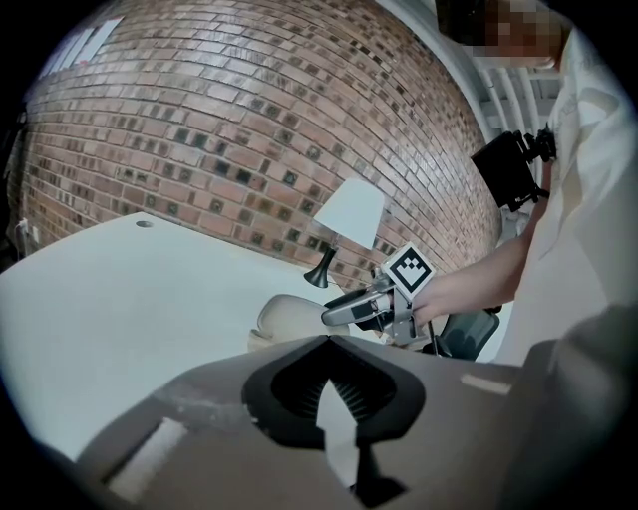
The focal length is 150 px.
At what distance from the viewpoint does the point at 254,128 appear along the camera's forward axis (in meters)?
0.37

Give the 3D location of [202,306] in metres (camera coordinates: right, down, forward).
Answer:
(-0.206, 0.085, 0.214)

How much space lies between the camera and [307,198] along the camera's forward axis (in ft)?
1.72

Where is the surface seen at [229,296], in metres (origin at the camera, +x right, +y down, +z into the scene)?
(-0.188, 0.080, 0.274)

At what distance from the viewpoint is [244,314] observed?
0.26 metres

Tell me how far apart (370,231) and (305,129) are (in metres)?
0.41

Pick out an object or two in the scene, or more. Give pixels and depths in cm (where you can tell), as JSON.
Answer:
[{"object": "case", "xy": [283, 311]}, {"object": "brick wall", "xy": [249, 130], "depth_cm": 37.1}]

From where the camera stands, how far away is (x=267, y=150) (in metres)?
0.42

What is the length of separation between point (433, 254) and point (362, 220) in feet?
2.73

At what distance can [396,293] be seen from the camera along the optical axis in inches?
8.08

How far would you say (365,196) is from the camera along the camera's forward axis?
1.416 feet

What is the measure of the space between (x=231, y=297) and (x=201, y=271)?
100 mm

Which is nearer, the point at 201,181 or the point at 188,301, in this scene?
the point at 188,301

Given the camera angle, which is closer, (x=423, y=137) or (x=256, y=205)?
(x=256, y=205)

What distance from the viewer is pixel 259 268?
0.44 meters

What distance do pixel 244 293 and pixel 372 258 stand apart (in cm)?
60.8

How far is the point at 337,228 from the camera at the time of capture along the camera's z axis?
0.41 meters

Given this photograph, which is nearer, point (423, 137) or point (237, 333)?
point (237, 333)
